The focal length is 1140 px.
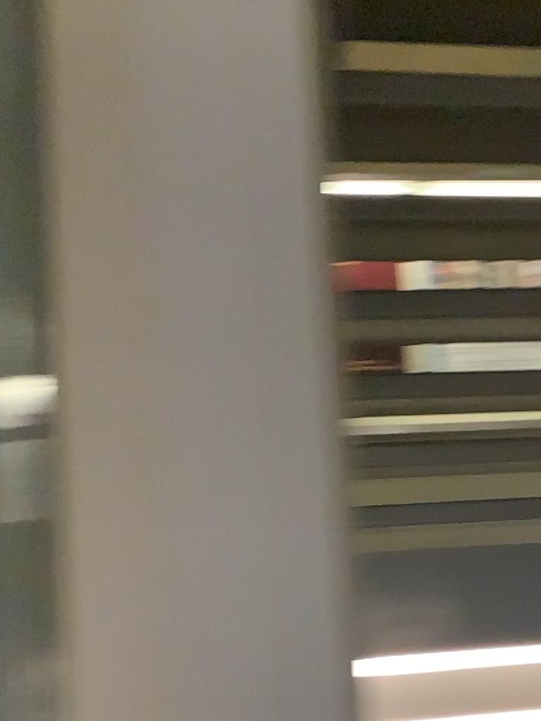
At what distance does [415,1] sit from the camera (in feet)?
8.22

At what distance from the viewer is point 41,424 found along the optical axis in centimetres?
140

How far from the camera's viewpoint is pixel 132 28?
1.58 metres

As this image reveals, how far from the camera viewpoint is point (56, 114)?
1.46 m

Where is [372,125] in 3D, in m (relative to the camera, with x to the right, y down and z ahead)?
(0.24, -0.55, 2.72)

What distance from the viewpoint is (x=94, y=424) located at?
4.71ft

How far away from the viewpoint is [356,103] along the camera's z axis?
2652 mm

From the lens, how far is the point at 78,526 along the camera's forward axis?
1.41 m

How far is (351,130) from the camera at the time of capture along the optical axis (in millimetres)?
2715

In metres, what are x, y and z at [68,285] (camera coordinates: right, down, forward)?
(-0.24, -0.09, 1.42)

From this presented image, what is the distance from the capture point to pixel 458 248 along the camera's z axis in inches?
120
